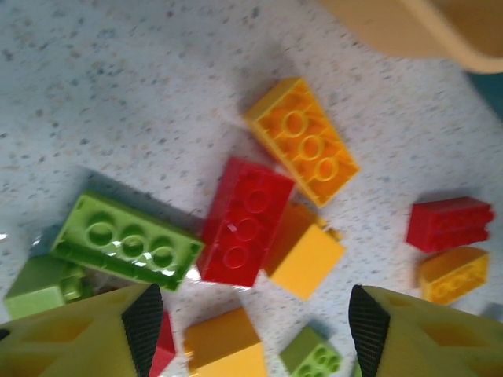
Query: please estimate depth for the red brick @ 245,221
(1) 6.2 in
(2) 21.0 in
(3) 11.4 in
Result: (1) 6.2 in
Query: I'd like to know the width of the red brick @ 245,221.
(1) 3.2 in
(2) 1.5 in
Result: (2) 1.5 in
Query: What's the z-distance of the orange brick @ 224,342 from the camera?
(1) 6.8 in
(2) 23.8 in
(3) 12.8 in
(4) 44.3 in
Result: (1) 6.8 in
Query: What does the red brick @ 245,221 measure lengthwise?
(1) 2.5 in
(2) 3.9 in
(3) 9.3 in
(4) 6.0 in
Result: (1) 2.5 in
